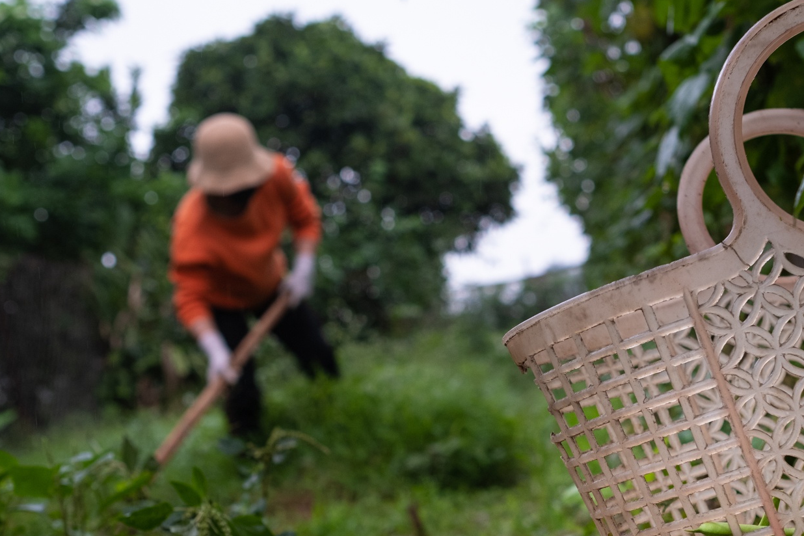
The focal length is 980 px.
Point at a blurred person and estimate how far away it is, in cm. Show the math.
Location: (246, 257)
Edges: (230, 113), (259, 430)
Span in the image = √((259 − 230)² + (430 − 113)²) = 318 px
Actual span ≈ 137.4 cm
Depth = focal length × actual span / span in the image = 980 × 137.4 / 318 = 423.4 cm
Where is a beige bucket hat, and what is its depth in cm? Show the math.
Location: (227, 155)
Edges: (191, 142), (272, 173)
Span in the image = √((272 − 191)² + (173 − 142)²) = 87 px
Actual span ≈ 37.2 cm
Depth = focal length × actual span / span in the image = 980 × 37.2 / 87 = 419.0 cm
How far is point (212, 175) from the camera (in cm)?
417.3
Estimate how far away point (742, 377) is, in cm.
137.2
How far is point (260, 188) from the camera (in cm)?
428.8
